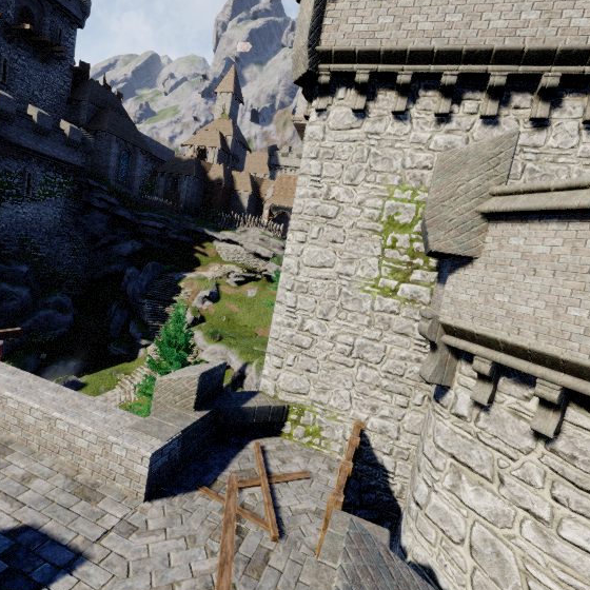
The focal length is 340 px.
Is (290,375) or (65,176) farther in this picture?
(65,176)

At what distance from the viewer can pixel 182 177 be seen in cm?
4806

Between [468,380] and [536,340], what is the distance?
5.71ft

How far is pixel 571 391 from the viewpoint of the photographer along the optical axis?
5109 mm

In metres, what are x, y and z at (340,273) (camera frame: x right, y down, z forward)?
(1.23, -0.58, 9.03)

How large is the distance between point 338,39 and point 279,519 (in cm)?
1104

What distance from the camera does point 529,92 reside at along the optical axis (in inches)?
299

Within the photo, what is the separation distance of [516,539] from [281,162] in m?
66.8

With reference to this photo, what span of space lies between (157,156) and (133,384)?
4892 centimetres

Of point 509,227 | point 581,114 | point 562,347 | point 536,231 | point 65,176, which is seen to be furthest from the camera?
point 65,176

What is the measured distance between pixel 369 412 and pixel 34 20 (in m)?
48.0

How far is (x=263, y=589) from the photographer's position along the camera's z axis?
520 centimetres

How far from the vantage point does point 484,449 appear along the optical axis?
6.15 metres

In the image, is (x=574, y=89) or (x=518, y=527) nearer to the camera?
(x=518, y=527)

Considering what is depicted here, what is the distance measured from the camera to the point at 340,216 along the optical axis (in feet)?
29.4

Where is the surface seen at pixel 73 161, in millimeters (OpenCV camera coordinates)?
(-22317, -13407, 33978)

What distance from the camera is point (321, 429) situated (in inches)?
369

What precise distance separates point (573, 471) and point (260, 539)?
5226 mm

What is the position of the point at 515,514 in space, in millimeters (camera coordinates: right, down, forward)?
(3664, 3646, 5570)

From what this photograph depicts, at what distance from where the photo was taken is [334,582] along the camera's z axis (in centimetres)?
337

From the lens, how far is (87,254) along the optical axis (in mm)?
37267

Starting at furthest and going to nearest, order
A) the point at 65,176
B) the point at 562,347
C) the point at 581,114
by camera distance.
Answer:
the point at 65,176 > the point at 581,114 > the point at 562,347

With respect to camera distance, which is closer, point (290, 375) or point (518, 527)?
point (518, 527)
